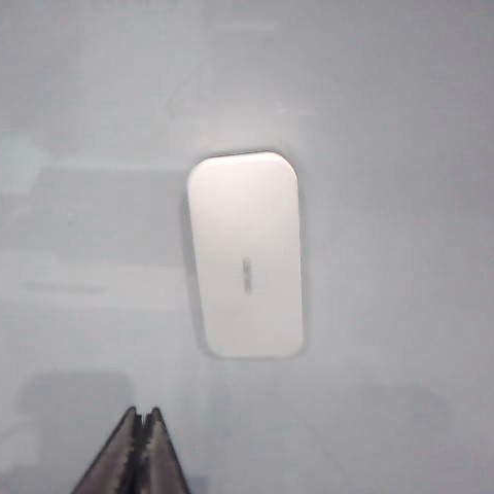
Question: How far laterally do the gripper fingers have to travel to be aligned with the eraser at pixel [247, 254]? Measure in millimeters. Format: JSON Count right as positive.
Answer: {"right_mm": 41}

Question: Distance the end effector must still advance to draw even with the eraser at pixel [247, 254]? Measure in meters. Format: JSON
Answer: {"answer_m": 0.182}

